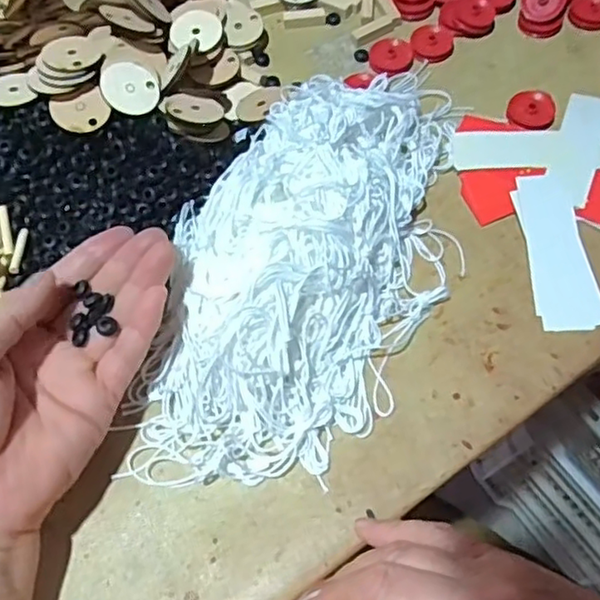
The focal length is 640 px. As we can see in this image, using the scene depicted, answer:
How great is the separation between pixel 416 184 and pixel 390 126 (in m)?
0.04

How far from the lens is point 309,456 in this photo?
318 mm

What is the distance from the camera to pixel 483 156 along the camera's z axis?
1.259ft

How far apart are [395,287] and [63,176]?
209 mm

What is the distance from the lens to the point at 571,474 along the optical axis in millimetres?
716

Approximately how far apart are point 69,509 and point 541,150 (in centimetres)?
32.9

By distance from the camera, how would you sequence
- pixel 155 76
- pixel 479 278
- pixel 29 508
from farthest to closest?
1. pixel 155 76
2. pixel 479 278
3. pixel 29 508

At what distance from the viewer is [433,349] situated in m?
0.34

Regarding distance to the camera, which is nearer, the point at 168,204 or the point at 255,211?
the point at 255,211

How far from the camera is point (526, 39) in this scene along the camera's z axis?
1.396ft

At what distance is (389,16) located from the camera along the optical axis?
436mm

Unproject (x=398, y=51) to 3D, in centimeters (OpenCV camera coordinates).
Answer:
(6.5, -16.4, 42.4)

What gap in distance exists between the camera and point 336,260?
1.061 feet

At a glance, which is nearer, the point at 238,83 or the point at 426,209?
the point at 426,209

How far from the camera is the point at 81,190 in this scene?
38.7 centimetres

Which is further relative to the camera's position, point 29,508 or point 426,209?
point 426,209

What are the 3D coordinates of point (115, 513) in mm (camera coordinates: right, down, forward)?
(-91, 105, 315)

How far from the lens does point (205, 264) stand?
1.104 ft

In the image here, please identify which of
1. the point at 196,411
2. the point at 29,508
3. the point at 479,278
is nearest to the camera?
the point at 29,508

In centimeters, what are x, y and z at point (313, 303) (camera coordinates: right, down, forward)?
(0.7, 0.2, 32.4)

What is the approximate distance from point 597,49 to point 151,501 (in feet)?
1.25

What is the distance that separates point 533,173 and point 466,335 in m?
0.11

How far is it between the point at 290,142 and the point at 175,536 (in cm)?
21.1
